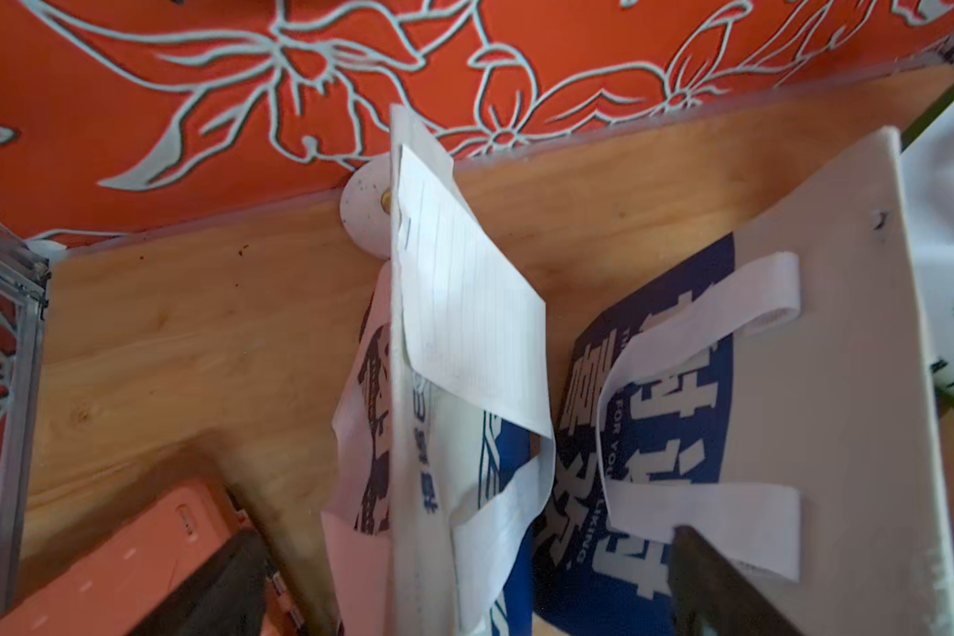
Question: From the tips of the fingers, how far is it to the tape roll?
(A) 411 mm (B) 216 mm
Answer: (A) 411 mm

